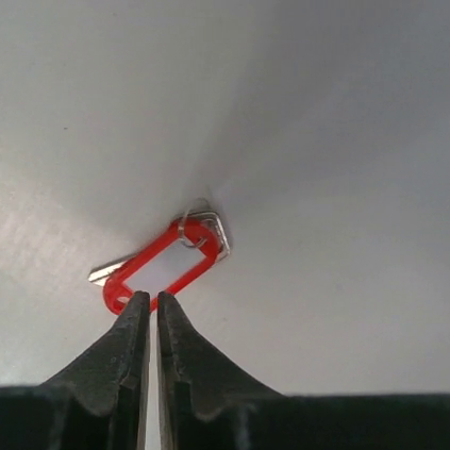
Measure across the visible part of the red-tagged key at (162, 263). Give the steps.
True size ≈ 5.3 cm
Edge pixels: (104, 300), (224, 226)
Apparent size = √((224 − 104)² + (300 − 226)²) = 141 px
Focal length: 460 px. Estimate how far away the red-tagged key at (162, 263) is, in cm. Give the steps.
Depth = focal length × true size / apparent size = 460 × 5.3 / 141 = 17.3 cm
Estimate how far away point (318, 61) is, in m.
0.142
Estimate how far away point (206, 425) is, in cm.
4.2
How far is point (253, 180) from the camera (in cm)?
15.8
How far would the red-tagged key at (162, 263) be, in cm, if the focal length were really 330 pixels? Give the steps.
Depth = focal length × true size / apparent size = 330 × 5.3 / 141 = 12.4 cm
